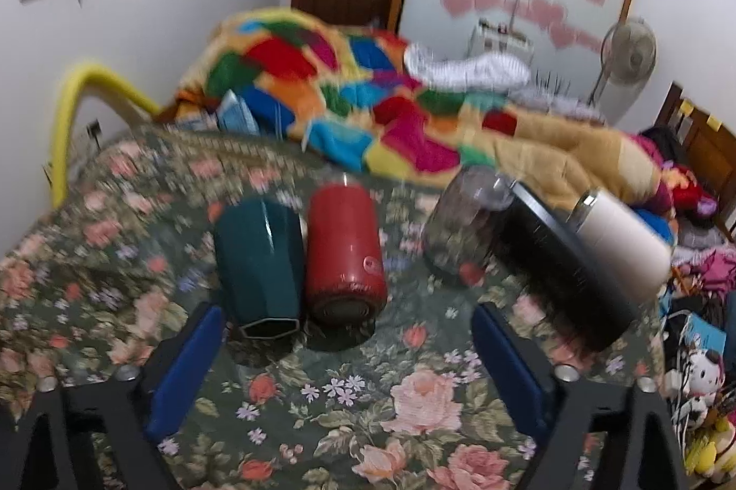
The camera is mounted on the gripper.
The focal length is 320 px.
**Question:** Determine whether the red cup near (344, 259) is wider than 10 cm. True or false?
**Answer:** false

**Question:** Please tell me the depth of the red cup near (344, 259) as seen from the camera. Report lengths in centimeters. Tell me briefly.
**Answer:** About 22.3 cm from the camera.

**Question:** Checking: how far is the teal faceted cup near (258, 267) from the red cup near (344, 259)? Report lengths in centimeters. Tell me briefly.
**Answer:** Just about 5.9 cm.

**Question:** Given the floral bedspread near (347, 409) and the white tumbler near (623, 241), return the one closer to the camera. Tell me briefly.
**Answer:** The floral bedspread, I think.

**Question:** Estimate depth: the teal faceted cup near (258, 267). Report lengths in centimeters. Tell me briefly.
**Answer:** 20.7 cm, roughly.

**Question:** How far does the black tumbler near (565, 270) lie from the point of view of this shot? Report lengths in centimeters. Tell me briefly.
**Answer:** 24.2 cm, roughly.

